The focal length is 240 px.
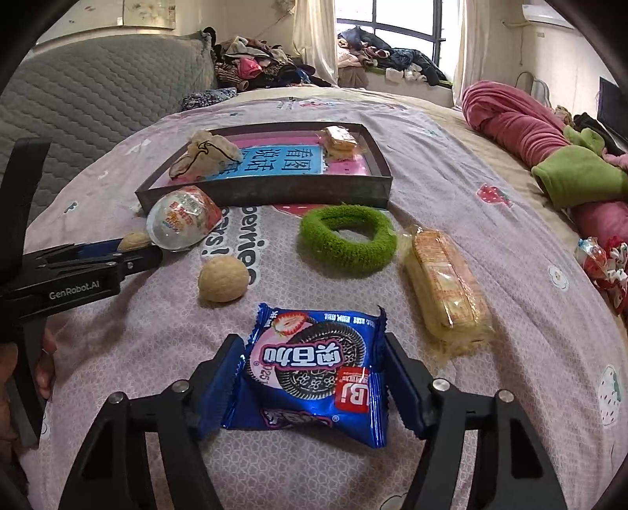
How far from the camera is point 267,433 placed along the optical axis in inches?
3.66

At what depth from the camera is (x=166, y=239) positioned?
0.164 m

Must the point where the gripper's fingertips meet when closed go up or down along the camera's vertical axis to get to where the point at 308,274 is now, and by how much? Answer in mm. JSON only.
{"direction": "up", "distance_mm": 36}

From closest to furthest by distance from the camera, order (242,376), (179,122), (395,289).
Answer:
1. (242,376)
2. (395,289)
3. (179,122)

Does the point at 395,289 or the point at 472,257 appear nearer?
the point at 395,289

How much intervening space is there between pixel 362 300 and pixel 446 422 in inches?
3.82

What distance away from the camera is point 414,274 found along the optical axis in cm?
14.7

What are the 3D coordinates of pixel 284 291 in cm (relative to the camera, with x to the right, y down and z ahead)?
(-1.8, 1.1, 15.4)

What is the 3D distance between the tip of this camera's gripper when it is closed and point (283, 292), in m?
0.040

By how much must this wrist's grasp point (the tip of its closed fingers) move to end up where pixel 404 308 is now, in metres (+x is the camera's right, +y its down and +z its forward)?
(0.057, -0.015, 0.012)

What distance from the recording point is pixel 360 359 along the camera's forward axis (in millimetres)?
99

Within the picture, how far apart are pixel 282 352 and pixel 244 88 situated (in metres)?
1.831

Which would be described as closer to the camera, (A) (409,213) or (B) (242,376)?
(B) (242,376)

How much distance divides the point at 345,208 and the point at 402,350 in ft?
0.455

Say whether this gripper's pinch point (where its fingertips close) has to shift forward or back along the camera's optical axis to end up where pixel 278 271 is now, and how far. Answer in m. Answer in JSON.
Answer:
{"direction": "forward", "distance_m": 0.039}

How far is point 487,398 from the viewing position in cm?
6.2

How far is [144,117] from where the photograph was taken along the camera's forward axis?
661mm

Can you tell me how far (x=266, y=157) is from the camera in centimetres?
31.9

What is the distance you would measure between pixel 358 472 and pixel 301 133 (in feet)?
1.496

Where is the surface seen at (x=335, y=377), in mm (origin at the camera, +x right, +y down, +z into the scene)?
(10, 43, 93)

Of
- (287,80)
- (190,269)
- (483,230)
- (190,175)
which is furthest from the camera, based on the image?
(287,80)

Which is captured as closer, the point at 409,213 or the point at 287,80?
the point at 409,213

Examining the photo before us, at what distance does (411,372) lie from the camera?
8.0 centimetres

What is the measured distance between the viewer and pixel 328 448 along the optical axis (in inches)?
3.49

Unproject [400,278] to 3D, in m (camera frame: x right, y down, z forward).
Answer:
(0.060, 0.003, 0.158)

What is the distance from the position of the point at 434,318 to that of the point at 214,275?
13.2cm

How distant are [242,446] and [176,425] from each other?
2.00 inches
